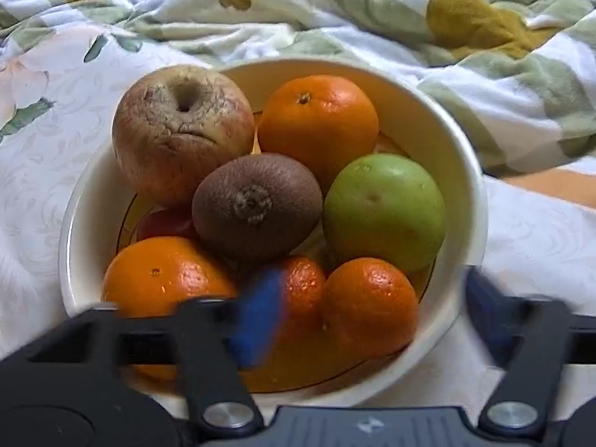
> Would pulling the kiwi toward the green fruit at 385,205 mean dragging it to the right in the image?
yes
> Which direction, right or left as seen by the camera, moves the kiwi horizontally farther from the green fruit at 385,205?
left
